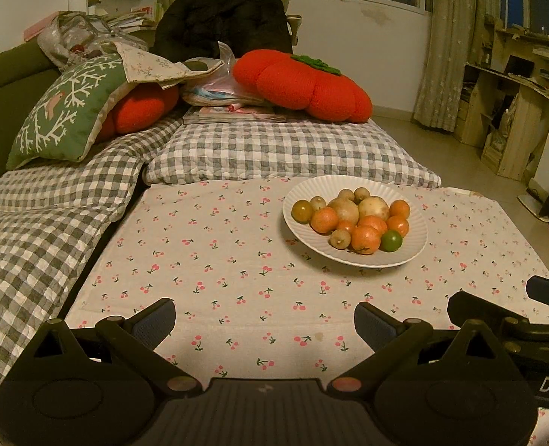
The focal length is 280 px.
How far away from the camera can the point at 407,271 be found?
1.174 feet

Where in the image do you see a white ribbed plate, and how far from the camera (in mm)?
[414,250], 332 mm

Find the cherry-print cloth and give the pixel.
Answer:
(213, 267)

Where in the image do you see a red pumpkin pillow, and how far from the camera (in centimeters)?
(303,85), 56.2 centimeters

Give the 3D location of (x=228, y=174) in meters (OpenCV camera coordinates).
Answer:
(-0.088, -0.093, 0.528)

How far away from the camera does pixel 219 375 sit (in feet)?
0.79

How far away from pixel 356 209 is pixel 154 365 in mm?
375

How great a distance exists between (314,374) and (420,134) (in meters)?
2.31

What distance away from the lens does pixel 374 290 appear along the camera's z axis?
0.33m

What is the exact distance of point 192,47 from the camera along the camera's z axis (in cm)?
103.1

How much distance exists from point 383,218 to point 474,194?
35.4cm

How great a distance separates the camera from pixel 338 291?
33.0cm

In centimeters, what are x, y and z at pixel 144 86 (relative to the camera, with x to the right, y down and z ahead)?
(-32.0, -34.5, 58.4)

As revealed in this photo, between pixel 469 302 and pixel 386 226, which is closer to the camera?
pixel 469 302

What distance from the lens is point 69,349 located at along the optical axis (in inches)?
2.26

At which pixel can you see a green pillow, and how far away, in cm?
(71, 109), 43.1 cm

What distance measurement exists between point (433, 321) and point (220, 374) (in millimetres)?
258

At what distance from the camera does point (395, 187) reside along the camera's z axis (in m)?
0.53

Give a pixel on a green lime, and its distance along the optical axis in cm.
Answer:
[391, 240], 34.3 cm

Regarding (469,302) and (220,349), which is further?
(220,349)

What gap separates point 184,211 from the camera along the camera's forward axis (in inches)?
17.94

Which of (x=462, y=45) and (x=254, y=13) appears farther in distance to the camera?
(x=462, y=45)
